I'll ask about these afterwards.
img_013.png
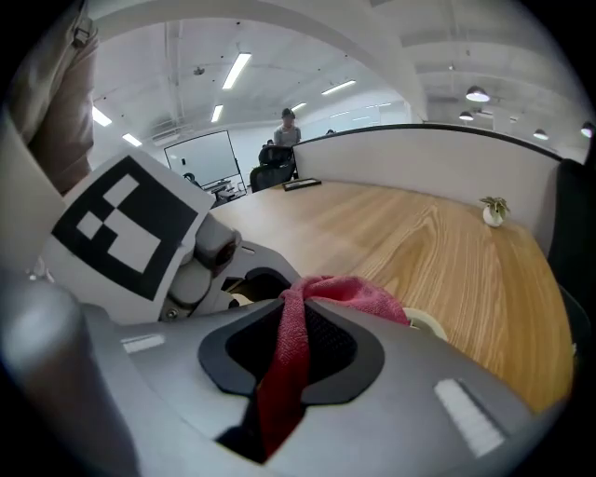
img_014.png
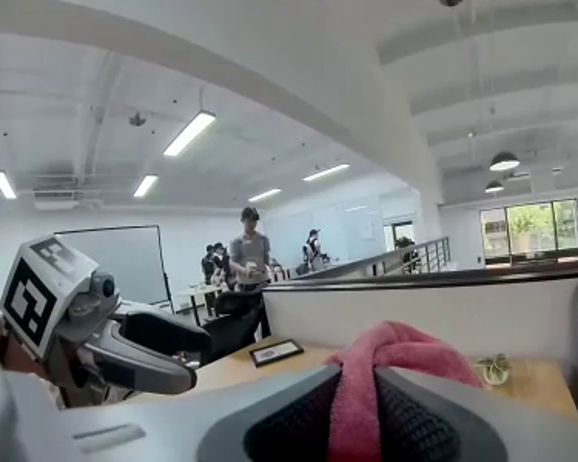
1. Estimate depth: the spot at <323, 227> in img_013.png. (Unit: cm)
33.9 cm
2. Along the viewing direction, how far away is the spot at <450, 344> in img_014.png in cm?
55.2 cm
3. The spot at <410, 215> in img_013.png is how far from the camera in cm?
30.4 cm
